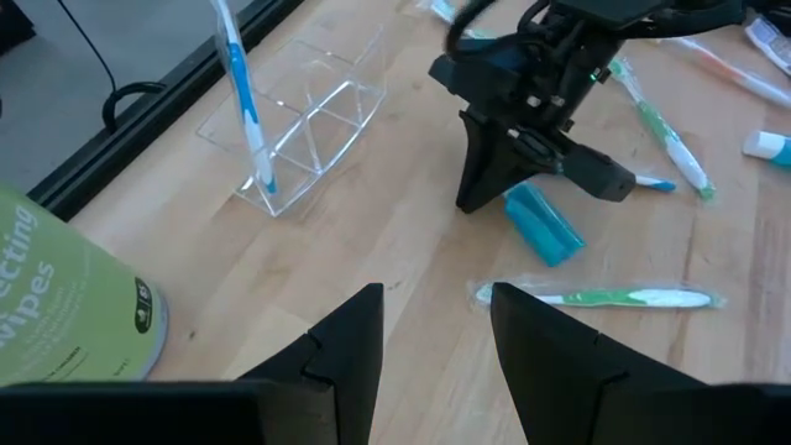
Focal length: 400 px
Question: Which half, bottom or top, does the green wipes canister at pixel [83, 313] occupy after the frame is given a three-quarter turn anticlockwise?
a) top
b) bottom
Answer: a)

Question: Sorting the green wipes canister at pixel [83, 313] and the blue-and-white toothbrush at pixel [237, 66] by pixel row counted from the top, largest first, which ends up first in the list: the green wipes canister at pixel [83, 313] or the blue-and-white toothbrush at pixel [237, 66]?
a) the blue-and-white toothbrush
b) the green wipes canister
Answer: b)

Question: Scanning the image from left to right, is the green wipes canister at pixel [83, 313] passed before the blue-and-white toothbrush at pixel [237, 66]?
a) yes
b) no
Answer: a)

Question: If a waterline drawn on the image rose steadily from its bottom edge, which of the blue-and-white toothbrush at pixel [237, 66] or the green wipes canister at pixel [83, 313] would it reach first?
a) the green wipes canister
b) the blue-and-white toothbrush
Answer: a)

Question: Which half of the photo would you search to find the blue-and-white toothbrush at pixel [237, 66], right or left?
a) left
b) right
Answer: a)

